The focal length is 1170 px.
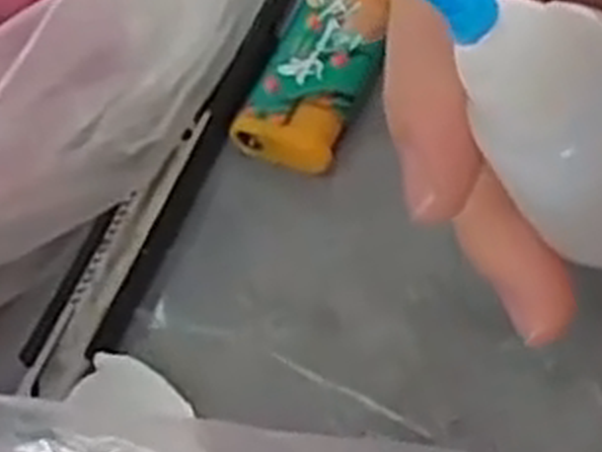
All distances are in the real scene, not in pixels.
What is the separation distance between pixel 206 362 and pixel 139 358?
0.044 ft

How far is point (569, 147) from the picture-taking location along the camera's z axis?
0.163 meters

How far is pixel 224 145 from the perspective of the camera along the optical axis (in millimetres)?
265

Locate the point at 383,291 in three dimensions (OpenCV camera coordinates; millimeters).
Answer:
(17, 14, 244)

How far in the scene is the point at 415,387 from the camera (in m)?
0.231

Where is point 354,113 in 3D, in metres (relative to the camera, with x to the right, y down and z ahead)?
(0.012, -0.025, 0.264)

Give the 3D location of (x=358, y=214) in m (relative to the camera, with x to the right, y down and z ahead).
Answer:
(0.013, -0.003, 0.256)

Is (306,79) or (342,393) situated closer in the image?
(342,393)

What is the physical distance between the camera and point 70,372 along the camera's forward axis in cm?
23.5

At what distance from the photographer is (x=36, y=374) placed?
9.21 inches

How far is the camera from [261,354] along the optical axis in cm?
23.9

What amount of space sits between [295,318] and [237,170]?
4.0 centimetres

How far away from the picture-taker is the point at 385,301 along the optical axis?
0.797ft

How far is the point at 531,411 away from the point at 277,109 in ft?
0.284

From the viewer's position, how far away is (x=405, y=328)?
0.239m

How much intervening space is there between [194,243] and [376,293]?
0.136ft

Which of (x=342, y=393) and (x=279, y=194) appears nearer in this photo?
(x=342, y=393)

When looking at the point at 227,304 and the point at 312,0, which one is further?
the point at 312,0

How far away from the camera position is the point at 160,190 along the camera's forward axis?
10.06 inches

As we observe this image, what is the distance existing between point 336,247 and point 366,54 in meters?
0.047
